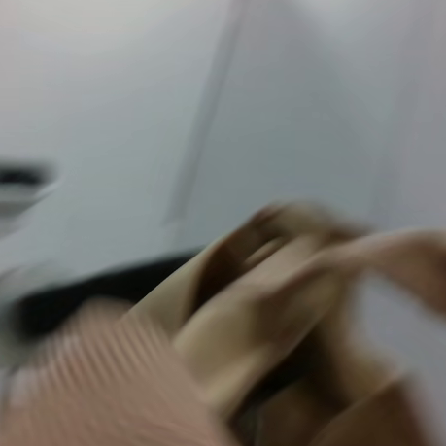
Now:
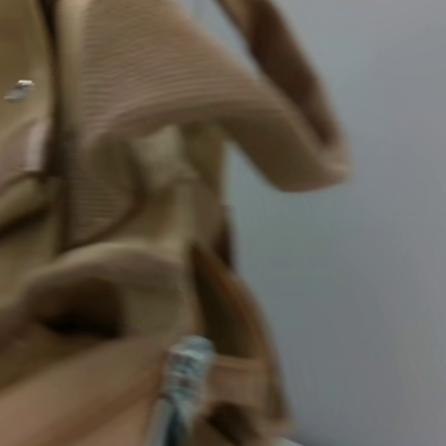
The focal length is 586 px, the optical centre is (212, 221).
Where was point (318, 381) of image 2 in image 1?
out of view
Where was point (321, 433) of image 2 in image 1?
out of view
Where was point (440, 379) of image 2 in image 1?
out of view
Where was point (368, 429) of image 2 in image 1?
out of view
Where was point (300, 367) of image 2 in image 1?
out of view
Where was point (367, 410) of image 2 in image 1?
out of view
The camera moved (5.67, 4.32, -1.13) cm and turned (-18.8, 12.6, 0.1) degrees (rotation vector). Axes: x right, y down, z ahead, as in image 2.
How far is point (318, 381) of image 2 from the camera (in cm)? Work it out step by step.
Match in image 1: out of view, so can't triangulate
Depth ≈ 59.0 cm
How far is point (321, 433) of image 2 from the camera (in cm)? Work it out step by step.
Match in image 1: out of view, so can't triangulate
Depth ≈ 58.3 cm
